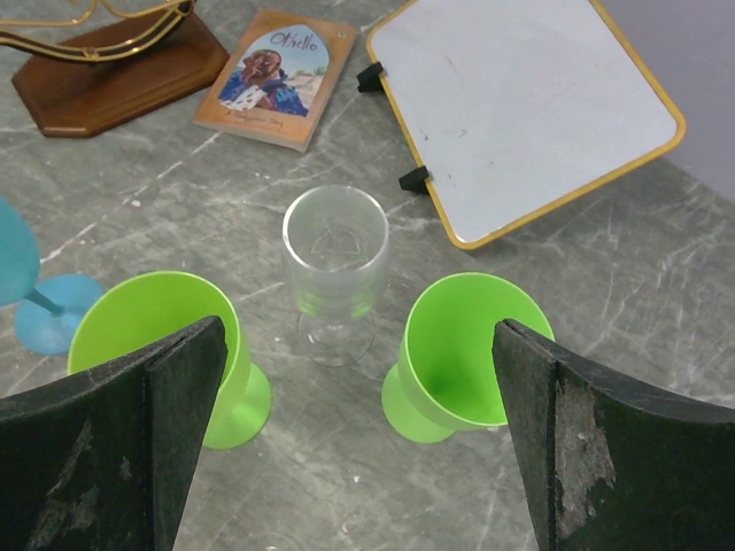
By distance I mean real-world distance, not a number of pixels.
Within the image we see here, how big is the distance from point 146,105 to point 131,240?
16.2cm

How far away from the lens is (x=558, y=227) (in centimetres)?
47.4

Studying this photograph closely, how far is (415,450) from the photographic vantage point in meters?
0.371

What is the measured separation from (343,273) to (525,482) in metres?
0.137

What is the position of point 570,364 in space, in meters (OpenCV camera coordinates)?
(0.044, 0.021, 0.101)

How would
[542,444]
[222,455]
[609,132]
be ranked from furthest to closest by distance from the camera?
[609,132] → [222,455] → [542,444]

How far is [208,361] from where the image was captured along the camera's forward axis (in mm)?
133

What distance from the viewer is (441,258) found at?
0.447 metres

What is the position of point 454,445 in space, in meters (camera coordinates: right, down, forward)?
(0.065, 0.145, 0.375)

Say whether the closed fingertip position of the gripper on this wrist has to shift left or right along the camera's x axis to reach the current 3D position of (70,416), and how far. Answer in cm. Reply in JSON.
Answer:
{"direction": "left", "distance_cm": 4.5}

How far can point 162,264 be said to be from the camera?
420mm

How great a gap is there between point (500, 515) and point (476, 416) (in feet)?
0.418

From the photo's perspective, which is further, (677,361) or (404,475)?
(677,361)

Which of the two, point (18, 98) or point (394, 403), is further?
point (18, 98)

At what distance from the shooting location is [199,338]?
12.5cm

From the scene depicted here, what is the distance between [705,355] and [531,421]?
0.418 m

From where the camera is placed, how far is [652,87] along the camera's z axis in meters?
0.371

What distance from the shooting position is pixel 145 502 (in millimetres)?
96

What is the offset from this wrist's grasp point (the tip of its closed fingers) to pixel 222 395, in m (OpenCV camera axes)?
(-0.073, 0.044, 0.073)

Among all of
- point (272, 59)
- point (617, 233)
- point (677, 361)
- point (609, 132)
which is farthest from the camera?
point (272, 59)

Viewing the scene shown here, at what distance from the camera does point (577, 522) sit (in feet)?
0.300

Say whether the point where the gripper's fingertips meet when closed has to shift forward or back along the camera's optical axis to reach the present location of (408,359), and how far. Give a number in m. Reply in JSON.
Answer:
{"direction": "forward", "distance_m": 0.082}

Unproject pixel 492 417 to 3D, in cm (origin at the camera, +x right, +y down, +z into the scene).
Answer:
(6.7, 8.4, 26.2)

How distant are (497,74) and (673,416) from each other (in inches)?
17.20

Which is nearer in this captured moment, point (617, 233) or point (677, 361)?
point (677, 361)

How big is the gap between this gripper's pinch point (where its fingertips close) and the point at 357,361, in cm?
25.6

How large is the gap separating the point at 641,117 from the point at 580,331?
0.194 m
